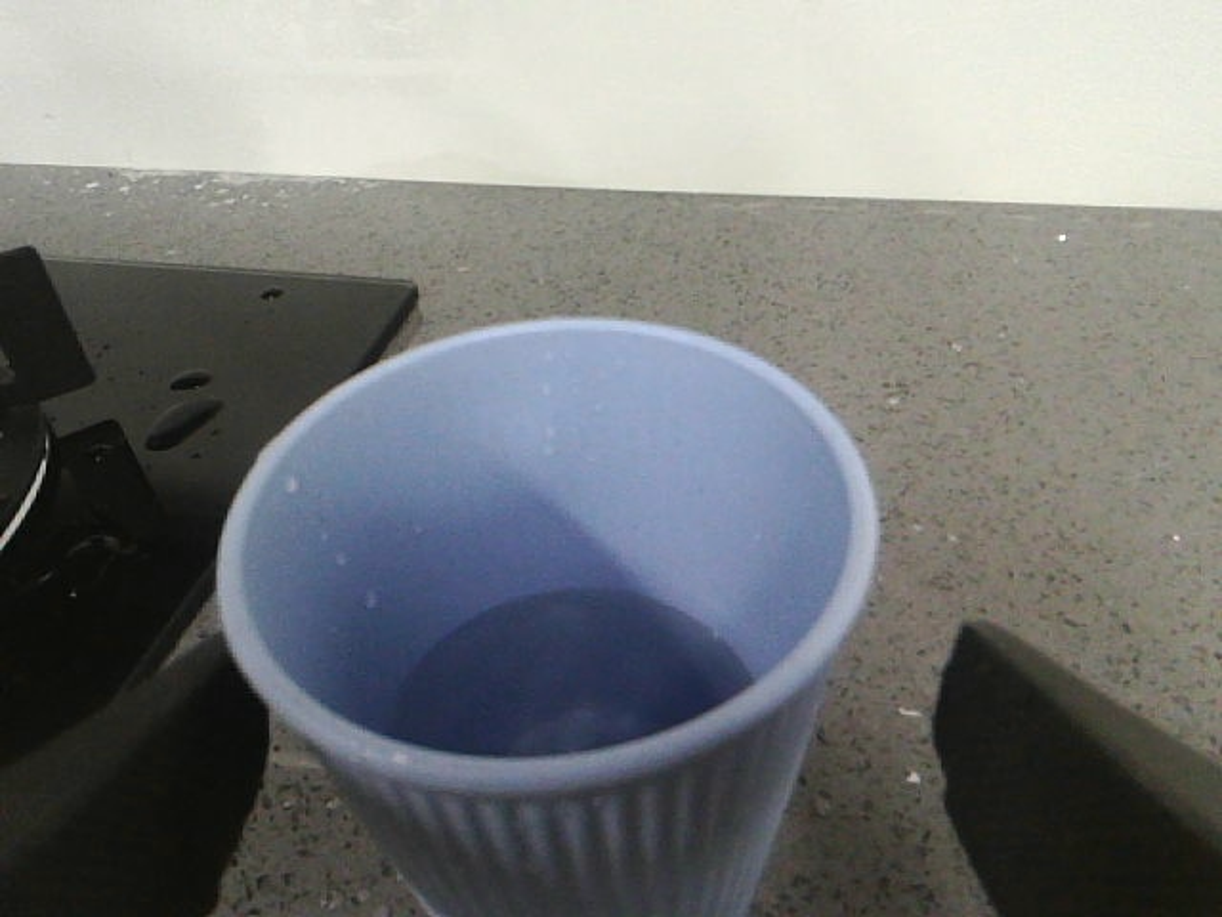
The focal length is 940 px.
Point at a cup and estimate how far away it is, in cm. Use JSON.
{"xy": [503, 463], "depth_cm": 13.1}
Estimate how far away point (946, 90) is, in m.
0.37
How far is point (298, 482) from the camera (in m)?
0.11
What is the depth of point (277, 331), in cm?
34.0
